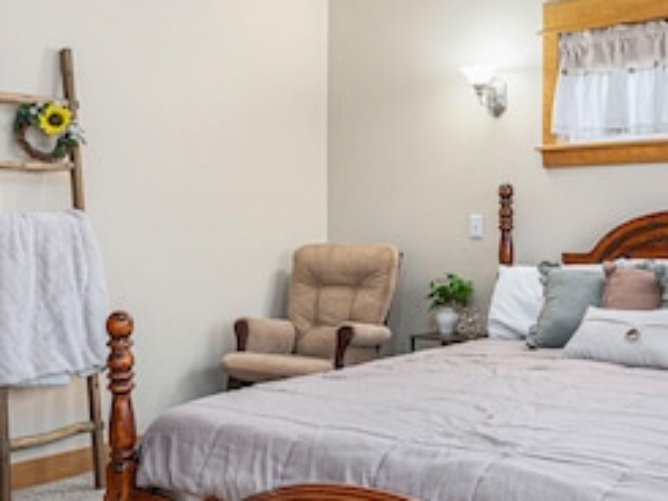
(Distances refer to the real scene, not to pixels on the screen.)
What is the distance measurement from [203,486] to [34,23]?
2513 mm

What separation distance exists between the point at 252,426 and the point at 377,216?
9.27 ft

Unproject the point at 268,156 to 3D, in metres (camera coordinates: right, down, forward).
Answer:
(-0.35, -0.54, 5.17)

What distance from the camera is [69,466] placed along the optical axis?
4416mm

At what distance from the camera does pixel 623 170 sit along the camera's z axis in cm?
418

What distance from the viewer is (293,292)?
199 inches

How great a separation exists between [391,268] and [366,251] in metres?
0.17

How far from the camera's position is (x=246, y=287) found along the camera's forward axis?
5.08 metres

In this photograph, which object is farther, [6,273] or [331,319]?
[331,319]

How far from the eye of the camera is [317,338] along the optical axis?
478 centimetres

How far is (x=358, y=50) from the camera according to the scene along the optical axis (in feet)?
17.5

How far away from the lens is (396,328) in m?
5.10

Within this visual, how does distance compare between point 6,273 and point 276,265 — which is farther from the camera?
point 276,265

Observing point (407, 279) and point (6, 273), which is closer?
point (6, 273)

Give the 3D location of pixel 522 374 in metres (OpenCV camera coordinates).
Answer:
(0.66, 0.43, 3.07)

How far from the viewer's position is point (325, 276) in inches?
195

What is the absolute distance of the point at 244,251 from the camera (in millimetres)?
5056

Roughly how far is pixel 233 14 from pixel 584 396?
316 centimetres

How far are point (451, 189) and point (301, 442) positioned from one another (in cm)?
275

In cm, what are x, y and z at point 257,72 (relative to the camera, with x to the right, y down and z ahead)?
(-41, -101, 510)

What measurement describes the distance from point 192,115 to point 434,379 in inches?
93.4
